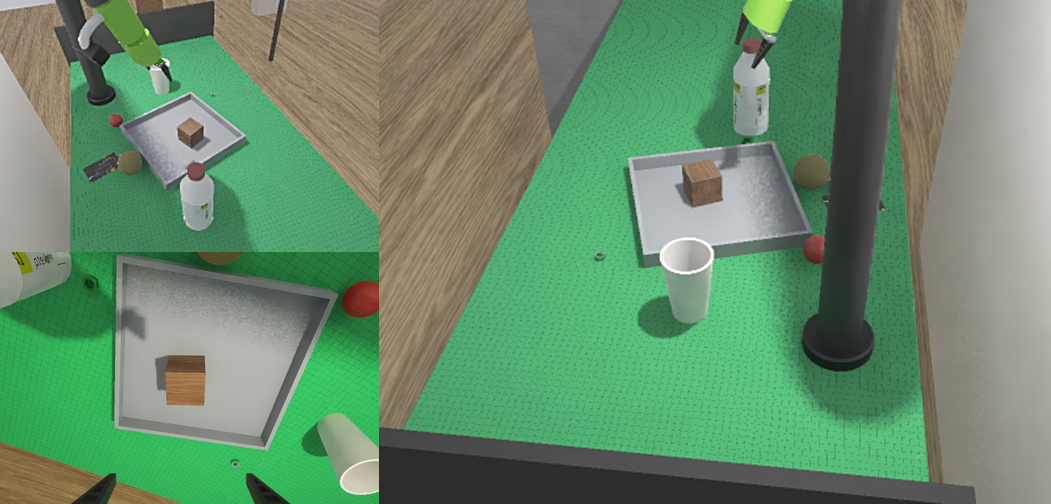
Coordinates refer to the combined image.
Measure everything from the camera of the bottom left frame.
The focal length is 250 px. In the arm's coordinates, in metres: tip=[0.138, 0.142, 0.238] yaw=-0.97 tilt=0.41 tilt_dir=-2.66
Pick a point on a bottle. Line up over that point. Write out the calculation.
Bottle: at (10, 276)
Going straight down, the gripper lands at: (191, 325)
Error right in the image ≈ -0.142 m
Error up in the image ≈ 0.072 m
Image right, in the arm's axes = (cos(yaw), sin(yaw)) = (cos(-0.97), sin(-0.97)) = (0.565, -0.825)
Image up, in the arm's axes = (-sin(yaw), cos(yaw)) = (0.825, 0.565)
Move = error right × image right + error up × image up = -0.142 × (0.565, -0.825) + 0.072 × (0.825, 0.565) = (-0.021, 0.158) m
Goal = tip + move = (0.138, 0.142) + (-0.021, 0.158) = (0.117, 0.300) m
Length of the move = √((-0.021)² + 0.158²) = 0.159 m
Already lined up (within 0.02 m)? 0.159 ≥ 0.02, so no
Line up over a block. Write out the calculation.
Block: at (185, 380)
Going straight down, the gripper lands at: (191, 325)
Error right in the image ≈ -0.005 m
Error up in the image ≈ -0.053 m
Image right, in the arm's axes = (cos(yaw), sin(yaw)) = (cos(-0.97), sin(-0.97)) = (0.565, -0.825)
Image up, in the arm's axes = (-sin(yaw), cos(yaw)) = (0.825, 0.565)
Move = error right × image right + error up × image up = -0.005 × (0.565, -0.825) + (-0.053) × (0.825, 0.565) = (-0.047, -0.026) m
Goal = tip + move = (0.138, 0.142) + (-0.047, -0.026) = (0.091, 0.116) m
Length of the move = √((-0.047)² + (-0.026)²) = 0.054 m
Already lined up (within 0.02 m)? 0.054 ≥ 0.02, so no
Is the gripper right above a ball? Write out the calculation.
Ball: at (363, 299)
Going straight down, the gripper lands at: (191, 325)
Error right in the image ≈ 0.179 m
Error up in the image ≈ 0.046 m
Image right, in the arm's axes = (cos(yaw), sin(yaw)) = (cos(-0.97), sin(-0.97)) = (0.565, -0.825)
Image up, in the arm's axes = (-sin(yaw), cos(yaw)) = (0.825, 0.565)
Move = error right × image right + error up × image up = 0.179 × (0.565, -0.825) + 0.046 × (0.825, 0.565) = (0.139, -0.122) m
Goal = tip + move = (0.138, 0.142) + (0.139, -0.122) = (0.277, 0.020) m
Length of the move = √(0.139² + (-0.122)²) = 0.185 m
Lined up (within 0.02 m)? 0.185 ≥ 0.02, so no
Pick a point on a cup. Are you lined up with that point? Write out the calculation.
Cup: at (353, 453)
Going straight down, the gripper lands at: (191, 325)
Error right in the image ≈ 0.207 m
Error up in the image ≈ -0.132 m
Image right, in the arm's axes = (cos(yaw), sin(yaw)) = (cos(-0.97), sin(-0.97)) = (0.565, -0.825)
Image up, in the arm's axes = (-sin(yaw), cos(yaw)) = (0.825, 0.565)
Move = error right × image right + error up × image up = 0.207 × (0.565, -0.825) + (-0.132) × (0.825, 0.565) = (0.008, -0.245) m
Goal = tip + move = (0.138, 0.142) + (0.008, -0.245) = (0.146, -0.103) m
Length of the move = √(0.008² + (-0.245)²) = 0.245 m
Lined up (within 0.02 m)? 0.245 ≥ 0.02, so no
